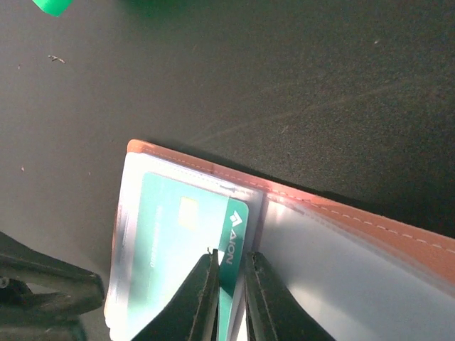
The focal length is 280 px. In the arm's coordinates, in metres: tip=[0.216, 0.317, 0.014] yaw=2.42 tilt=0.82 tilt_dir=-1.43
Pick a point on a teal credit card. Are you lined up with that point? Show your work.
Teal credit card: pixel (185, 219)
Spot straight below the gripper: (232, 268)
Gap right in the picture ≈ -0.019 m
Gap up in the picture ≈ 0.015 m
Picture right, in the arm's axes = (cos(yaw), sin(yaw)) = (cos(2.42), sin(2.42)) = (-0.751, 0.661)
Picture up, in the arm's axes = (-sin(yaw), cos(yaw)) = (-0.661, -0.751)
Move = gap right × picture right + gap up × picture up = -0.019 × (-0.751, 0.661) + 0.015 × (-0.661, -0.751) = (0.004, -0.024) m
New position = tip + move = (0.216, 0.317) + (0.004, -0.024) = (0.220, 0.293) m
Length of the move = √(0.004² + (-0.024)²) = 0.024 m
Lined up (within 0.02 m)? 0.024 ≥ 0.02, so no
